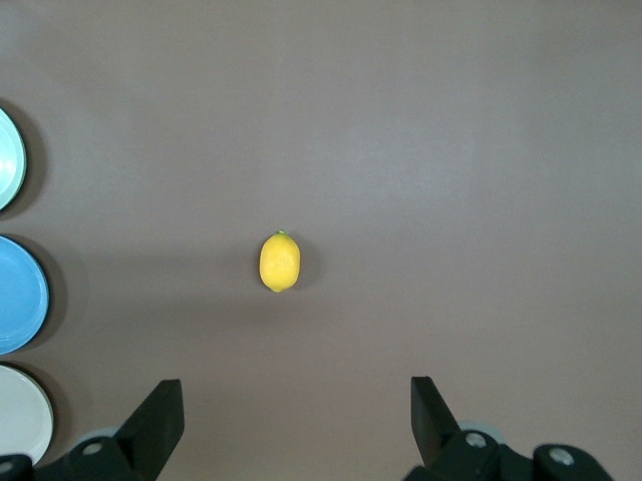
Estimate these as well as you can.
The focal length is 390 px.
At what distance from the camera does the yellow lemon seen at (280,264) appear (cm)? 57.7 centimetres
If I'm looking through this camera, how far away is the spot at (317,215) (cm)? 62.0 centimetres
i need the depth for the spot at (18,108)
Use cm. 60.7 centimetres
